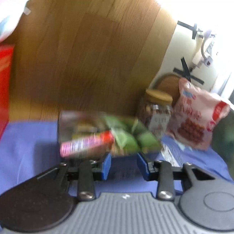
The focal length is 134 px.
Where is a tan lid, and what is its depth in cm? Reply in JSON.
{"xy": [159, 97], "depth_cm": 36.7}
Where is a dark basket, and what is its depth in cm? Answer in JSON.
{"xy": [62, 126], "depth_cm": 22.6}
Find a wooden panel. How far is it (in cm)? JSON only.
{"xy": [86, 54], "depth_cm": 28.6}
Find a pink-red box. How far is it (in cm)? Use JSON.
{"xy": [86, 144], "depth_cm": 20.2}
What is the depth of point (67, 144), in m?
0.186
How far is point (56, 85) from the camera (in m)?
0.305
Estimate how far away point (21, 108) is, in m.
0.284
